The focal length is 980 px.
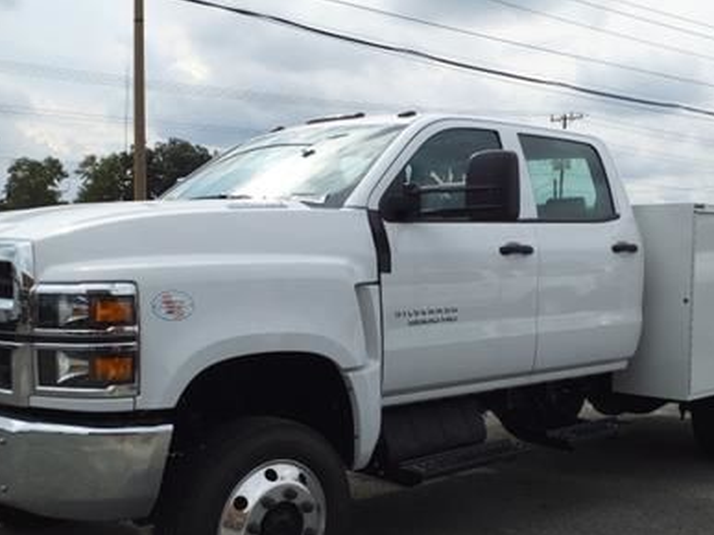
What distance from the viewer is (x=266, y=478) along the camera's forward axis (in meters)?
3.83

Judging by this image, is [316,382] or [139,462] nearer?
[139,462]

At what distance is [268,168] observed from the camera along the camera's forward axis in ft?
16.6

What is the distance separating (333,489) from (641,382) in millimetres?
2699

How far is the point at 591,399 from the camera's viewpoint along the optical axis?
6239 mm

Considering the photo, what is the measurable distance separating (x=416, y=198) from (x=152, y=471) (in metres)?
1.71

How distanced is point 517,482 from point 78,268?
12.3 feet

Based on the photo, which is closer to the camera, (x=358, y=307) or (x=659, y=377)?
(x=358, y=307)

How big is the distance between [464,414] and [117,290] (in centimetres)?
212

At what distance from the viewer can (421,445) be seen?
15.4 feet

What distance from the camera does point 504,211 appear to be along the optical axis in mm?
4235

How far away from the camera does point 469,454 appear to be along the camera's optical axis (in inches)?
186

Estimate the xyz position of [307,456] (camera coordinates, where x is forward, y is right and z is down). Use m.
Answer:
(3.93, -0.20, 0.77)

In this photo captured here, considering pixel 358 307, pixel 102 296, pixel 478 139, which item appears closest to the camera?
pixel 102 296

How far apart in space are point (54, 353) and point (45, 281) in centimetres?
25

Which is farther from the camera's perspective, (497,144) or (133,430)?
(497,144)

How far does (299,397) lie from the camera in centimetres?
442

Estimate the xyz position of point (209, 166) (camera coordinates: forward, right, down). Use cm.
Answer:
(566, -84, -57)

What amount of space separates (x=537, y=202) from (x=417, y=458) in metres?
1.56

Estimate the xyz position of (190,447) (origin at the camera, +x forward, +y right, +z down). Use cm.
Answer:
(390, -66, 72)

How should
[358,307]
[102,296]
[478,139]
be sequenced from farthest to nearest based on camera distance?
[478,139] > [358,307] > [102,296]

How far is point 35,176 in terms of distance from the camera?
79.0 meters

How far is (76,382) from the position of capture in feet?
11.4
